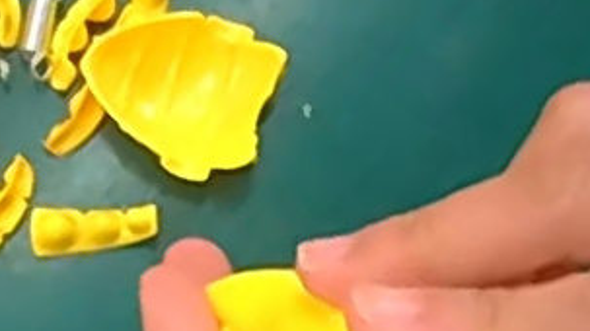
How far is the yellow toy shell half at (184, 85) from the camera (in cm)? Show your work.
Endpoints: (80, 65), (286, 65)
Physical size ≈ 5.0 cm
Apparent size = 286 - 80 = 206 px
Focal length ≈ 1180 px
Distance from the camera = focal length · physical size / apparent size = 1180 · 5.0 / 206 = 28.6 cm
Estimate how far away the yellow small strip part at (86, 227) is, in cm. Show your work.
Endpoints: (29, 233), (158, 228)
Physical size ≈ 3.1 cm
Apparent size = √((158 - 29)² + (233 - 228)²) = 129 px
Distance from the camera = focal length · physical size / apparent size = 1180 · 3.1 / 129 = 28.4 cm
